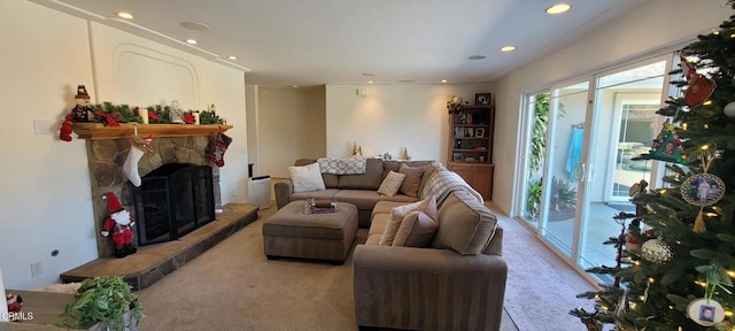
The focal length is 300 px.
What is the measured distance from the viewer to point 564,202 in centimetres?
350

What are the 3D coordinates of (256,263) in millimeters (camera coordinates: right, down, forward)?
(-1163, 1030, 3158)

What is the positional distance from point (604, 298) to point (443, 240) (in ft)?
2.92

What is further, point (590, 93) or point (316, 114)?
point (316, 114)

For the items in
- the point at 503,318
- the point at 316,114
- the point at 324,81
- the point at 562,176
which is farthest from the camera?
the point at 316,114

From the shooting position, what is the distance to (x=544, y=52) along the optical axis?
353cm

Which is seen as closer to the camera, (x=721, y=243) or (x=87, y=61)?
(x=721, y=243)

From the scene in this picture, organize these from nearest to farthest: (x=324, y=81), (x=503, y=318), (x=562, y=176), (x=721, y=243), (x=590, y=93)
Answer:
1. (x=721, y=243)
2. (x=503, y=318)
3. (x=590, y=93)
4. (x=562, y=176)
5. (x=324, y=81)

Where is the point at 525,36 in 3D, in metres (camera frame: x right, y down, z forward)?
(1.57, -1.28, 2.99)

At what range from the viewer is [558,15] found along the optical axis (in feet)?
7.97

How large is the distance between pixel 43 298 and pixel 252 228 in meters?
2.62

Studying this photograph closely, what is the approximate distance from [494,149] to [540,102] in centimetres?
169

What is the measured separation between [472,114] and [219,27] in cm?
470

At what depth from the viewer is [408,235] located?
6.95 feet

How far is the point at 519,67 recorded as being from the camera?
4477mm

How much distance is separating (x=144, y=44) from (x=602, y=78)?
179 inches

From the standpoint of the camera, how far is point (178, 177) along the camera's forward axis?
3.45m

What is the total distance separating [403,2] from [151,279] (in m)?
3.16

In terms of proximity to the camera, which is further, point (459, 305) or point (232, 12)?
point (232, 12)

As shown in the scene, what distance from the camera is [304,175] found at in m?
4.48

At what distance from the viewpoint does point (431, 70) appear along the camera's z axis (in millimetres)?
4820

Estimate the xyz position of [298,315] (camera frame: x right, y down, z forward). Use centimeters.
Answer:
(-53, 114, 229)

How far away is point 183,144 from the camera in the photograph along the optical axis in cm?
377
